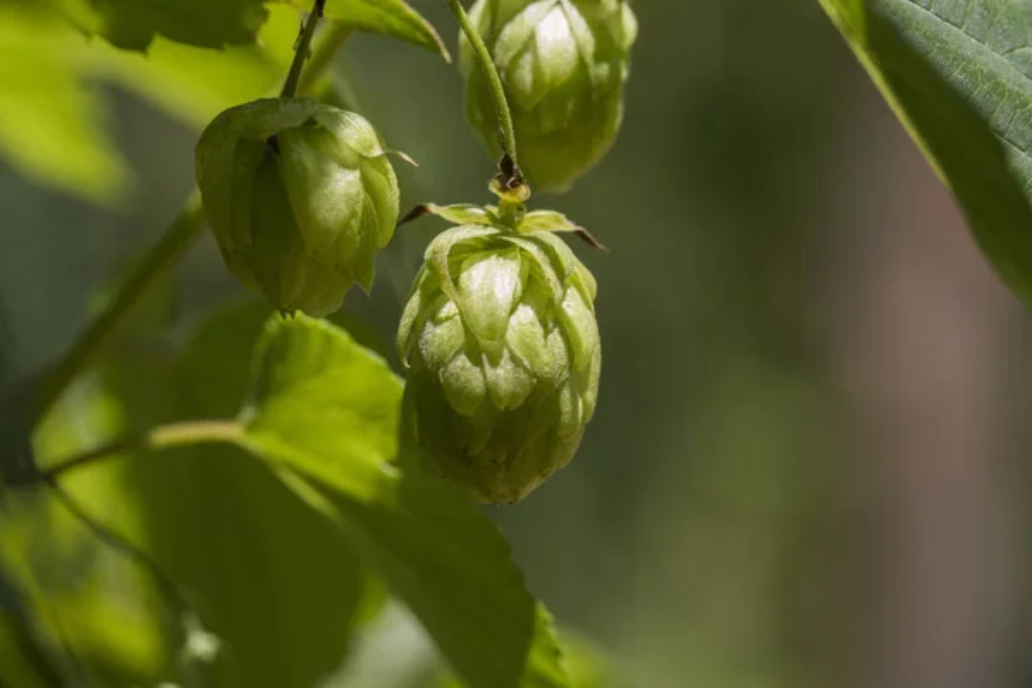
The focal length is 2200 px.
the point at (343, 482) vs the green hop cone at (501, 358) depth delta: 5.5 centimeters
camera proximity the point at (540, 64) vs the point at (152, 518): the point at (540, 64)
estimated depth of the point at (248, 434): 32.4 centimeters
